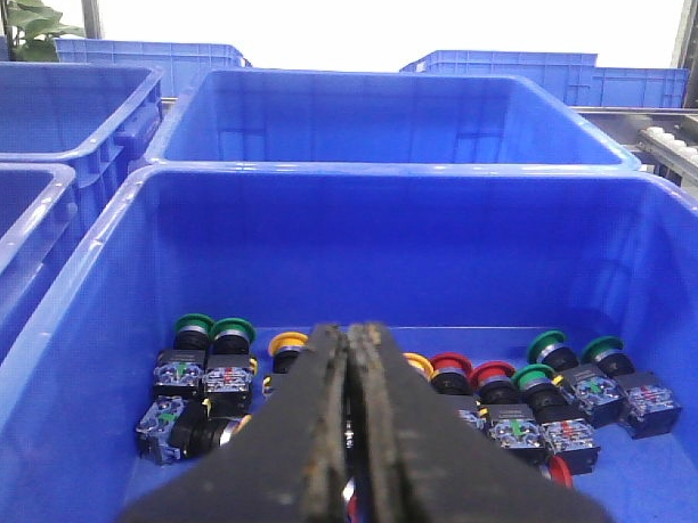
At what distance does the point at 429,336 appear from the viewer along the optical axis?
1.708ft

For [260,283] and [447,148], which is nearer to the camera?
[260,283]

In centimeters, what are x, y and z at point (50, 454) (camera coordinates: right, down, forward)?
(-13.8, 8.9, 26.5)

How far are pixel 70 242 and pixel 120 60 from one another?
40.98 inches

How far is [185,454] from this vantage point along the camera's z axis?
385mm

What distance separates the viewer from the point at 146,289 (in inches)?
16.29

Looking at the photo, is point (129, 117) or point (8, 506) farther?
point (129, 117)

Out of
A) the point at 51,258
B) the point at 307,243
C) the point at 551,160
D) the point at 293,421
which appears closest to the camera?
the point at 293,421

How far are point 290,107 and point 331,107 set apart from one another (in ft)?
0.174

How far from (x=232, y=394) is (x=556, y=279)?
301 millimetres

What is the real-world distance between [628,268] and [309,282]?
279 mm

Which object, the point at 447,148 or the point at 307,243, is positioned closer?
the point at 307,243

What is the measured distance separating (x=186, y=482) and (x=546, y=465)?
38.2 centimetres

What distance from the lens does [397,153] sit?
75.1 centimetres

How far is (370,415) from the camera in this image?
0.087m

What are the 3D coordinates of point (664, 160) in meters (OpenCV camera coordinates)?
(0.552, -0.178, 0.990)

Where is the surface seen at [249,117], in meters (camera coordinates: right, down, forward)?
(-0.128, -0.185, 0.715)

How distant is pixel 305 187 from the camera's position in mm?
442

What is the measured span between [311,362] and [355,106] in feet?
2.179

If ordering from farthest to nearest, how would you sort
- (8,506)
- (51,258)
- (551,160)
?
(551,160), (51,258), (8,506)

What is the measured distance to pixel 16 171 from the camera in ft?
1.367

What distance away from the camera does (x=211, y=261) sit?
0.469 m

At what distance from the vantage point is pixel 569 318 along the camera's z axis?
21.24 inches
